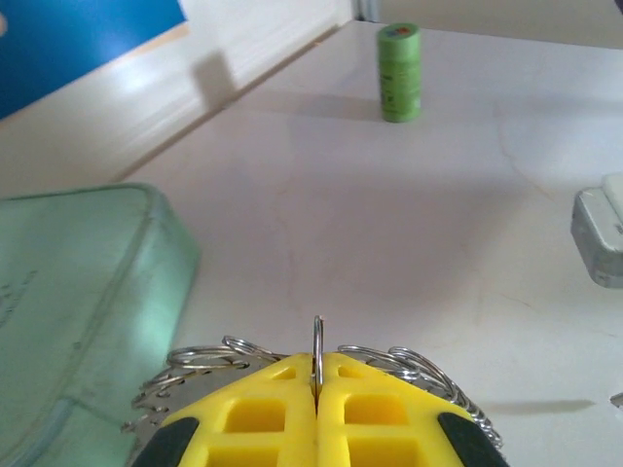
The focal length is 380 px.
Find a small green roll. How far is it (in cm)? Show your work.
Location: (396, 39)
Endpoints: (398, 23), (398, 122)
Span in pixels = 122 - 23 = 99 px
True span: about 11.4 cm
Distance from the camera = focal length * true span / span in pixels = 380 * 11.4 / 99 = 43.8 cm
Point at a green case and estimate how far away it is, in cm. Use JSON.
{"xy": [98, 262], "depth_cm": 30.7}
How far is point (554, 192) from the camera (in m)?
0.374
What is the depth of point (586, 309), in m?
0.291
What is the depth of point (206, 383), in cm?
10.1
